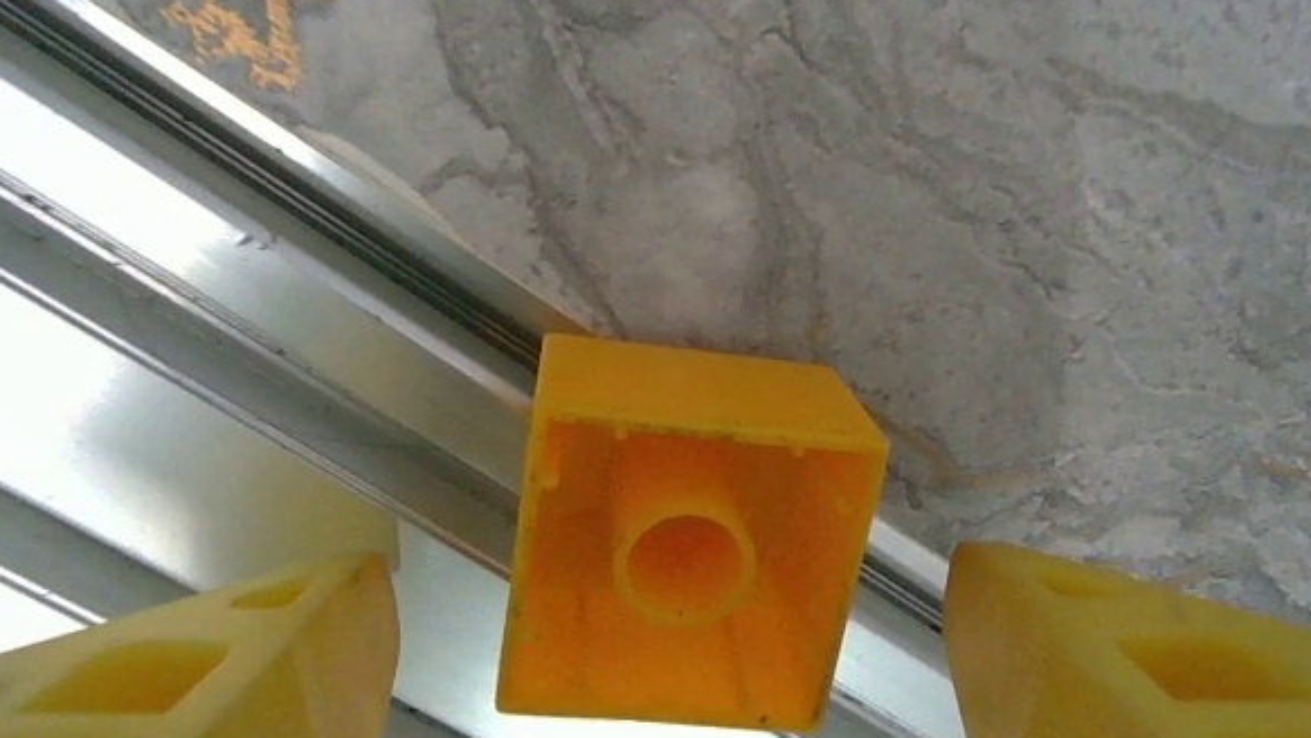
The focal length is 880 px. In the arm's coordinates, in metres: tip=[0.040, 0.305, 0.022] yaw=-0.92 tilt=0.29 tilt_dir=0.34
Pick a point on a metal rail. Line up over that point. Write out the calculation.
Metal rail: at (145, 374)
Spot straight below the gripper: (674, 592)
Offset right in the image ≈ -0.055 m
Offset up in the image ≈ 0.025 m
Image right, in the arm's axes = (cos(yaw), sin(yaw)) = (cos(-0.92), sin(-0.92)) = (0.606, -0.796)
Image up, in the arm's axes = (-sin(yaw), cos(yaw)) = (0.796, 0.606)
Move = offset right * image right + offset up * image up = -0.055 * (0.606, -0.796) + 0.025 * (0.796, 0.606) = (-0.013, 0.059) m
Goal = tip + move = (0.040, 0.305) + (-0.013, 0.059) = (0.027, 0.364) m
Distance to move = sqrt((-0.013)^2 + 0.059^2) = 0.060 m
Lined up to begin with (within 0.02 m)? 0.060 >= 0.02, so no
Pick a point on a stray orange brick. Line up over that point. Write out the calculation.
Stray orange brick: at (693, 563)
Spot straight below the gripper: (674, 592)
Offset right in the image ≈ 0.000 m
Offset up in the image ≈ 0.007 m
Image right, in the arm's axes = (cos(yaw), sin(yaw)) = (cos(-0.92), sin(-0.92)) = (0.606, -0.796)
Image up, in the arm's axes = (-sin(yaw), cos(yaw)) = (0.796, 0.606)
Move = offset right * image right + offset up * image up = 0.000 * (0.606, -0.796) + 0.007 * (0.796, 0.606) = (0.006, 0.004) m
Goal = tip + move = (0.040, 0.305) + (0.006, 0.004) = (0.046, 0.309) m
Distance to move = sqrt(0.006^2 + 0.004^2) = 0.007 m
Lined up to begin with (within 0.02 m)? 0.007 < 0.02, so yes
